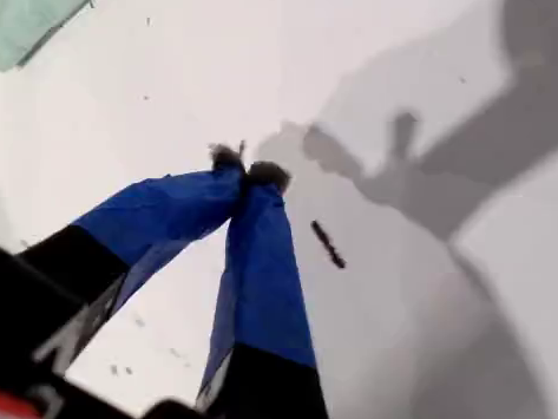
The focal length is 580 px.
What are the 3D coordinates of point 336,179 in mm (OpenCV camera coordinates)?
(18, -9, 187)

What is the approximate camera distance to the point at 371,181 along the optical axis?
7.10 inches

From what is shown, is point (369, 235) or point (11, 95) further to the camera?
point (11, 95)

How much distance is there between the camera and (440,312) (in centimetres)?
17.0

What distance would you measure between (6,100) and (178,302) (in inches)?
5.90

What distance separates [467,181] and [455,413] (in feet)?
0.218

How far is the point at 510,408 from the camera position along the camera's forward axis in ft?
0.527

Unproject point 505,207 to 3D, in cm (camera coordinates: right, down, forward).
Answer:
(6.0, 0.0, 15.9)

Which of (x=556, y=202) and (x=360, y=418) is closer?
(x=556, y=202)

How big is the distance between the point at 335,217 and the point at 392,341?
42mm

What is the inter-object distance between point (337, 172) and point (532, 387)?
8.1cm

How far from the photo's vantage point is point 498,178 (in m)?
0.160

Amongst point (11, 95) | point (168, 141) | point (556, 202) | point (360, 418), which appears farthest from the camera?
point (11, 95)

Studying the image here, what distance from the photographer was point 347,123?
0.184m

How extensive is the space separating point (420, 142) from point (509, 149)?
0.078 feet

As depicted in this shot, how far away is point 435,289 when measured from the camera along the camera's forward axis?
0.559ft

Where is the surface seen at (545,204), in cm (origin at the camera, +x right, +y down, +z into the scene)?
(6.7, -0.1, 15.4)

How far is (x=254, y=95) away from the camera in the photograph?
203 mm

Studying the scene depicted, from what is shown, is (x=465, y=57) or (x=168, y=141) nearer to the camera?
(x=465, y=57)

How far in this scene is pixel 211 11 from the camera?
212 millimetres

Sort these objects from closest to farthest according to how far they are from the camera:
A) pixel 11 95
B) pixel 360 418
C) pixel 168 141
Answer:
pixel 360 418, pixel 168 141, pixel 11 95

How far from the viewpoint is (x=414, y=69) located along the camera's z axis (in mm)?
172
